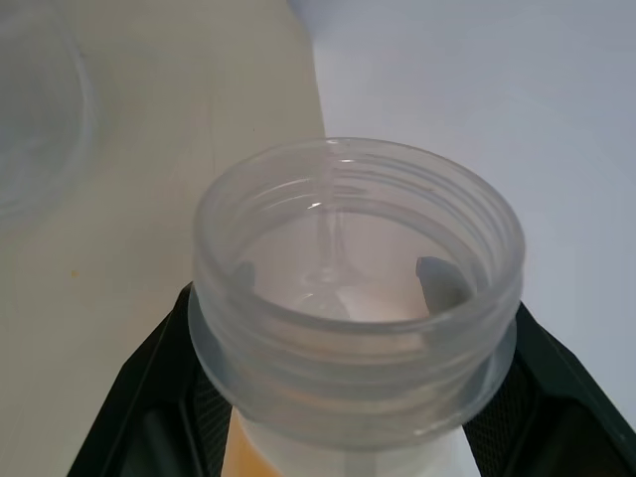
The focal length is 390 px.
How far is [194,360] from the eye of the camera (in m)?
0.063

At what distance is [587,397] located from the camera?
2.40 inches

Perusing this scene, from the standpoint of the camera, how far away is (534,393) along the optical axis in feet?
0.200

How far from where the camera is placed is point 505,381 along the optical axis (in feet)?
0.220

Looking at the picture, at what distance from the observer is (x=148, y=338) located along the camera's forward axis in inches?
2.63

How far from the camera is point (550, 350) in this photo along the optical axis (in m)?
0.067

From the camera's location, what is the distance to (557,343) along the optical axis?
70 millimetres

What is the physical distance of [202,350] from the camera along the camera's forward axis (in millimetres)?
67

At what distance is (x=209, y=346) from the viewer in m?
0.066
